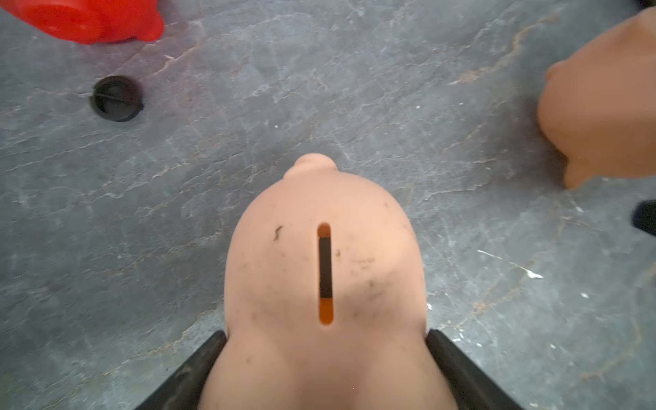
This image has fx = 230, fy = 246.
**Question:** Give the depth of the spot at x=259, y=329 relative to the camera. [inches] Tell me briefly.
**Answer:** I'd estimate 3.0 inches.

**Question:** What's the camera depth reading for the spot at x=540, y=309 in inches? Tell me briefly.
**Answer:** The depth is 8.2 inches.

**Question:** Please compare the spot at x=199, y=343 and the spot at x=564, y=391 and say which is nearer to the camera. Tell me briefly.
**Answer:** The closer one is the spot at x=199, y=343.

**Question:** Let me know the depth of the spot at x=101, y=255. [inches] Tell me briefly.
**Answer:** Roughly 6.7 inches.

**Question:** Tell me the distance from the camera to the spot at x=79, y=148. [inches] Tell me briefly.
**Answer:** 7.1 inches or so.

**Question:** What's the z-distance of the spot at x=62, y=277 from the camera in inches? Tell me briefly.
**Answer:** About 6.5 inches.

